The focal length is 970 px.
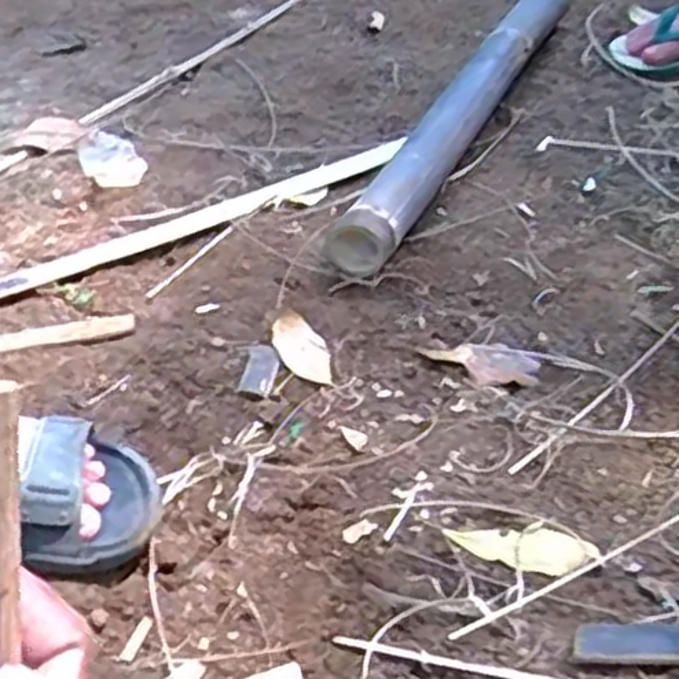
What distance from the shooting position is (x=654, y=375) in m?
0.81

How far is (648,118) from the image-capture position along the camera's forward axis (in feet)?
3.95

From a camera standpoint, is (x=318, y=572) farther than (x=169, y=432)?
No

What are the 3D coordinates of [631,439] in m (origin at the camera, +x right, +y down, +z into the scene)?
(0.223, 0.076, 0.753)

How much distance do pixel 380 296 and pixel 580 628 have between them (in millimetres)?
394

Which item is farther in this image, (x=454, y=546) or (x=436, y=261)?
(x=436, y=261)

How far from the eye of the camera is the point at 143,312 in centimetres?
87.8

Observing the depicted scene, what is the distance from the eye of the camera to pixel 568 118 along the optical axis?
3.959 ft

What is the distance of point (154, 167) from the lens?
1097 mm

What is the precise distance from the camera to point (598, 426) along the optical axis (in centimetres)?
76.8

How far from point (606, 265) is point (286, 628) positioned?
511 mm

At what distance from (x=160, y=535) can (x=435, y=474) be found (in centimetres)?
20.7

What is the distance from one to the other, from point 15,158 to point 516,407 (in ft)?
2.17

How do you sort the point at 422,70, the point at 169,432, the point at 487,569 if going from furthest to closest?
1. the point at 422,70
2. the point at 169,432
3. the point at 487,569

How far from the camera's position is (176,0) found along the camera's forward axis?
1.46m

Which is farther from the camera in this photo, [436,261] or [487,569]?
[436,261]

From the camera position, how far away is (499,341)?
0.86m

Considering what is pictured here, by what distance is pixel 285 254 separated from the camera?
94.3cm

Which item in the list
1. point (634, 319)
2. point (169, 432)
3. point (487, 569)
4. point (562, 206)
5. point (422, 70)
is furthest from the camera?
point (422, 70)

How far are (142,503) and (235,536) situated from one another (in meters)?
0.07

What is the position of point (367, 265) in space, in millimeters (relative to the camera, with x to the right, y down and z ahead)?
(26, -68, 903)

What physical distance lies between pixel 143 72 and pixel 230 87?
123 millimetres

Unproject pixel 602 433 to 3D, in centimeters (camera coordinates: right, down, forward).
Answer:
(20.3, 7.3, 76.0)
